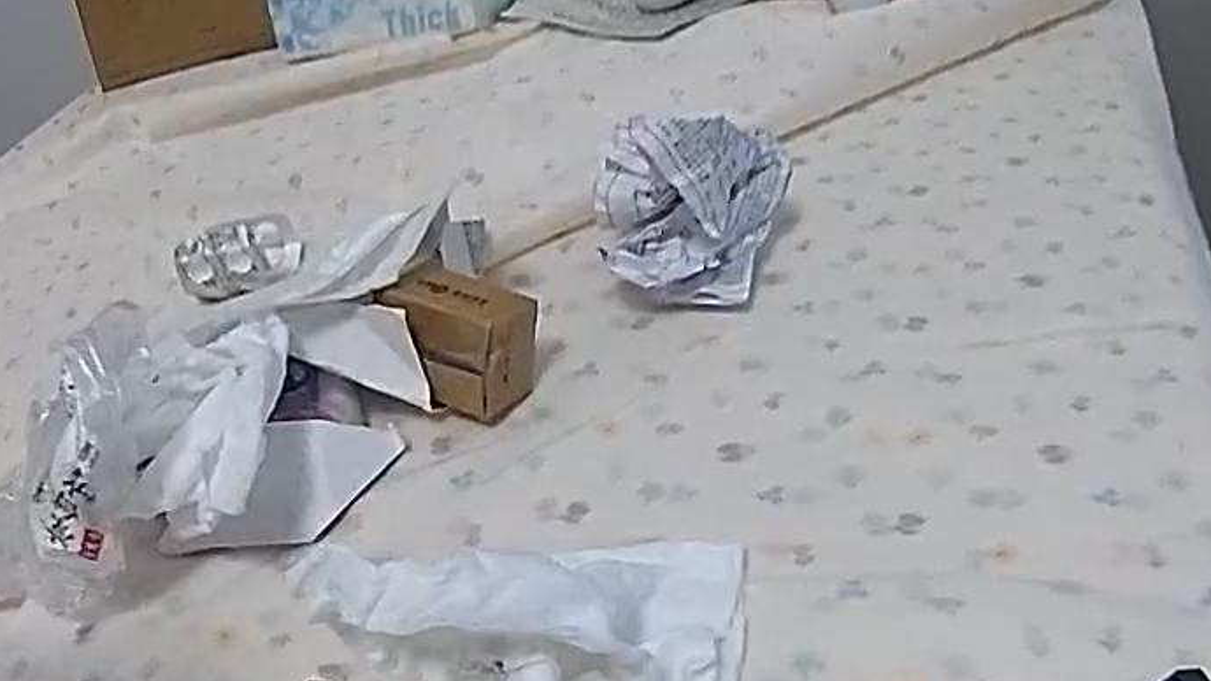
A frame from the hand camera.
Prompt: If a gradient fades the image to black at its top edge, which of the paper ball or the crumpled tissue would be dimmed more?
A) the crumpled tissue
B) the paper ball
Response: B

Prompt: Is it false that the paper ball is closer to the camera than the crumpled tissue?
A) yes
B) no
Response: A

